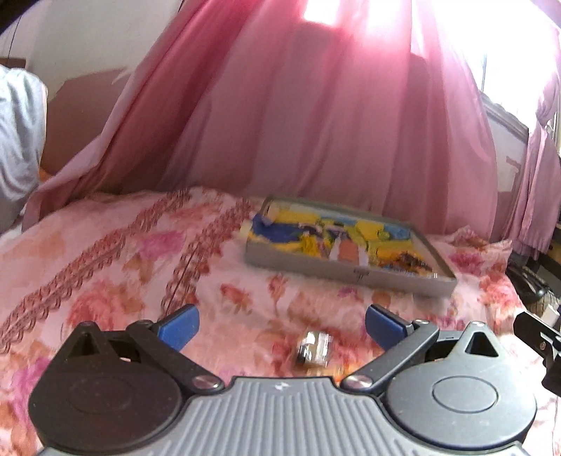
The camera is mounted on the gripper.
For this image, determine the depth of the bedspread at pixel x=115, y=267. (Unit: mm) 334 mm or so.
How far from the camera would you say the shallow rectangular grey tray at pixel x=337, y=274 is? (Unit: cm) Depth: 36.4 cm.
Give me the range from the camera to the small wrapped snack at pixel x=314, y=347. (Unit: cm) I'd estimate 28.5 cm.
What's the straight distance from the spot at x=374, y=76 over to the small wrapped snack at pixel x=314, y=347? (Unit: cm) Looks like 63.0 cm.
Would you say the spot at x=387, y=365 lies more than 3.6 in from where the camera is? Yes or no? no
